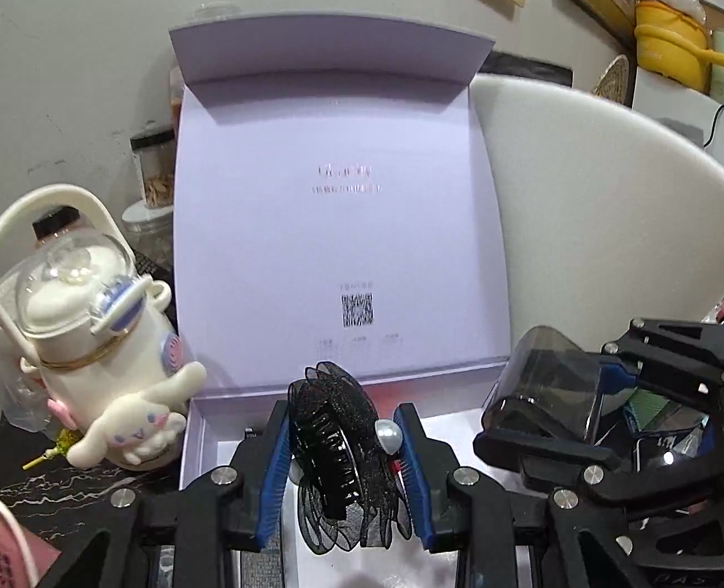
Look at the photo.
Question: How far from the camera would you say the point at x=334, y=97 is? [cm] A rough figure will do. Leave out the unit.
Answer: 21

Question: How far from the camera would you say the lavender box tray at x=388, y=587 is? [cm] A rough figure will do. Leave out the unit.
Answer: 15

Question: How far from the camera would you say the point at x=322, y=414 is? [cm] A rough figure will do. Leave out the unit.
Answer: 10

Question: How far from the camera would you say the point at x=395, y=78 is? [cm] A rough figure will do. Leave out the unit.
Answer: 23

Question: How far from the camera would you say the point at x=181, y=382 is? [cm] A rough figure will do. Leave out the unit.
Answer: 16

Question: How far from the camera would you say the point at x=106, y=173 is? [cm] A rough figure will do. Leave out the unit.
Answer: 29

